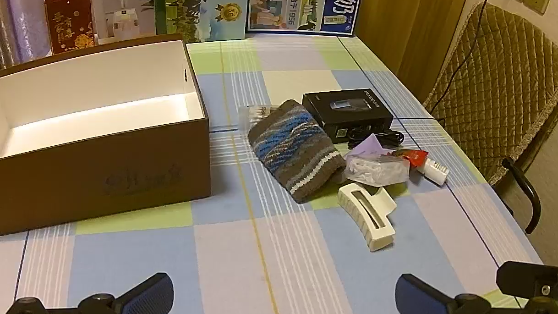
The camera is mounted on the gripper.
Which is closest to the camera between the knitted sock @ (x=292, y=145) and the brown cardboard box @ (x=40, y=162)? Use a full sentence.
When the knitted sock @ (x=292, y=145) and the brown cardboard box @ (x=40, y=162) are compared by distance to the camera, the closer is the brown cardboard box.
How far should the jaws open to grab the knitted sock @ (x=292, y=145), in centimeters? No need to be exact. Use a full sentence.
The span of the knitted sock @ (x=292, y=145) from edge to edge is 9 cm.
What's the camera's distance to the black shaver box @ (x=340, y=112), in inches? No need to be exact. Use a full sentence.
Measured from the camera, the black shaver box @ (x=340, y=112) is 19 in away.
